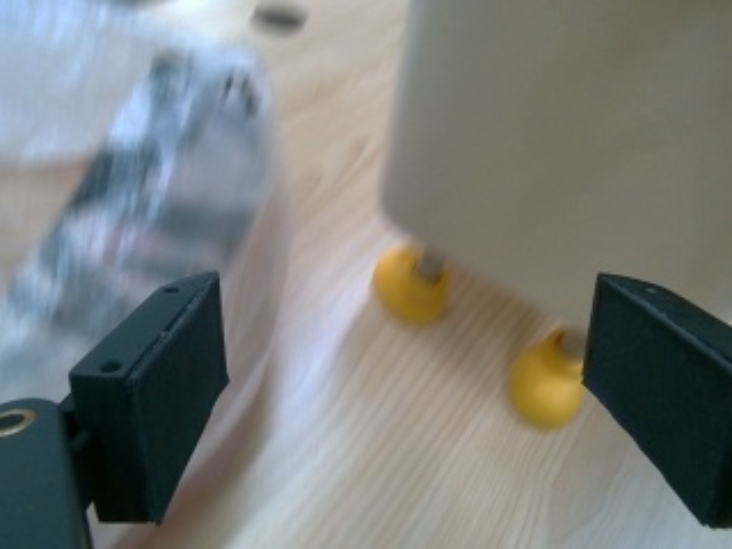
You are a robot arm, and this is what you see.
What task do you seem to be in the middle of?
I seem to be moving my open gripper over a wooden surface, perhaps to pick something up, but the exact task isn't clear.
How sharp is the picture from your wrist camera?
Blurry, apart from the gripper
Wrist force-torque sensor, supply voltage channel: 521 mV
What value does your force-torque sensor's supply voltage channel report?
It reports 521 mV.
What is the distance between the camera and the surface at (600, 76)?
It's roughly 13.7 cm from the lens.
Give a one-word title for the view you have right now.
Tabletop
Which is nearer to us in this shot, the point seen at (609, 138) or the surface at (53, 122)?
The point seen at (609, 138), I think.
